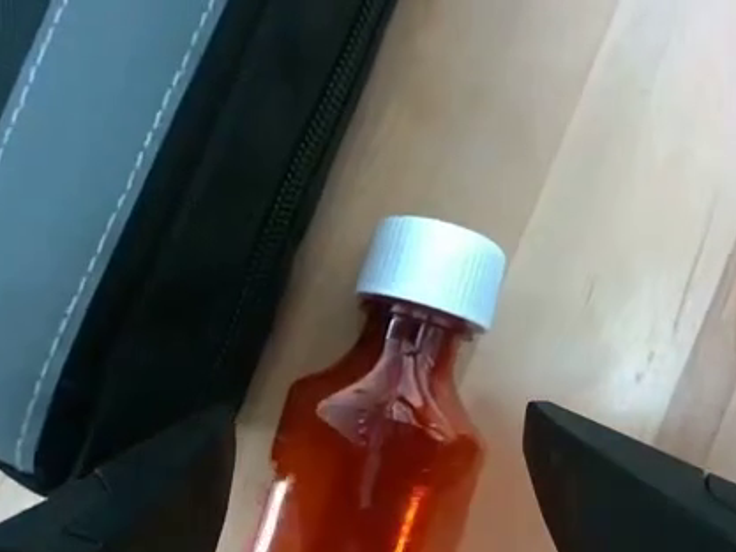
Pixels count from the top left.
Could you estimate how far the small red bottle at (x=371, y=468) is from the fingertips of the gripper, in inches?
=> 0.4
